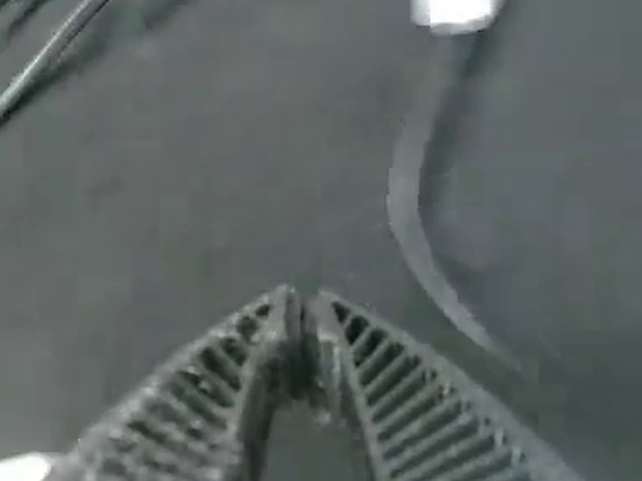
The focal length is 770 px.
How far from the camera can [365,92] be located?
0.255 m

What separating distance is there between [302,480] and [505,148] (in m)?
0.122

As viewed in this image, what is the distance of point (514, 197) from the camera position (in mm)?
245

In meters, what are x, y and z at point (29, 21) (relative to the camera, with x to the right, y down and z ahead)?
(-0.097, -0.073, 0.261)

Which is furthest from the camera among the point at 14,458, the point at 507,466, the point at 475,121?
the point at 475,121

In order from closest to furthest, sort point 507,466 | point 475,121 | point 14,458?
point 507,466 < point 14,458 < point 475,121

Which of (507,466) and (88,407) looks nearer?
(507,466)

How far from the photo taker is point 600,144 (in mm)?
252

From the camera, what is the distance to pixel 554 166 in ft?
0.817

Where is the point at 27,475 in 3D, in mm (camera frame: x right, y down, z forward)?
(-80, 64, 219)

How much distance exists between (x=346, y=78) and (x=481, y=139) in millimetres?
50

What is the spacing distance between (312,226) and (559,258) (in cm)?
7.9

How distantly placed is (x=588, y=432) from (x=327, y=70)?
0.141 meters

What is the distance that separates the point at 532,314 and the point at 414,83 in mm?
86

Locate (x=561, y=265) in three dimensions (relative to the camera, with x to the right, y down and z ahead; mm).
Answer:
(76, 8, 239)

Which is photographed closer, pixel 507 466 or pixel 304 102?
pixel 507 466

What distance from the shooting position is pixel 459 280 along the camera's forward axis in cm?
23.7

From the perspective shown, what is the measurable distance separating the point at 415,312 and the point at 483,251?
3.0 centimetres

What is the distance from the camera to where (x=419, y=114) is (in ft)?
0.831

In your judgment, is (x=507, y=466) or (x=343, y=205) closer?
(x=507, y=466)

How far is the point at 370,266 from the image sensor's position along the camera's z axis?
23.8 cm

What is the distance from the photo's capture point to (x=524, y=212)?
244 mm

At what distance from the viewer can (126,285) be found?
235 mm
